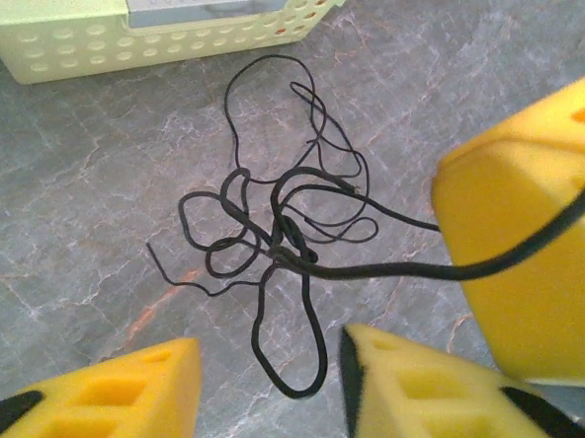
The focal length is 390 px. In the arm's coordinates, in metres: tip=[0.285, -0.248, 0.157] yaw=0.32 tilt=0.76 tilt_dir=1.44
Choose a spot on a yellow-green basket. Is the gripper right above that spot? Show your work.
Yellow-green basket: at (71, 39)
Going straight down, the gripper lands at: (176, 312)
Error right in the picture ≈ -0.063 m
Error up in the picture ≈ 0.130 m
Picture right, in the arm's axes = (cos(yaw), sin(yaw)) = (cos(0.32), sin(0.32)) = (0.949, 0.315)
Picture up, in the arm's axes = (-sin(yaw), cos(yaw)) = (-0.315, 0.949)
Move = error right × picture right + error up × picture up = -0.063 × (0.949, 0.315) + 0.130 × (-0.315, 0.949) = (-0.101, 0.104) m
Target = tip + move = (0.285, -0.248) + (-0.101, 0.104) = (0.184, -0.144) m
Distance to move = √((-0.101)² + 0.104²) = 0.145 m
Lined up (within 0.02 m)? 0.145 ≥ 0.02, so no
